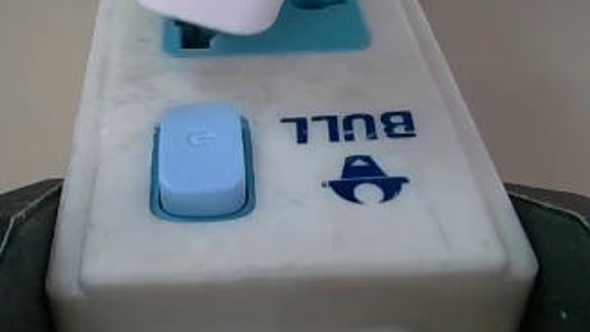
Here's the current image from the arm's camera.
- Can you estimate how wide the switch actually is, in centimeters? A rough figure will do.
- The true width of the switch is 1cm.
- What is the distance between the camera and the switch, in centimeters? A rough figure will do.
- In this image, the depth of the switch is roughly 9cm.
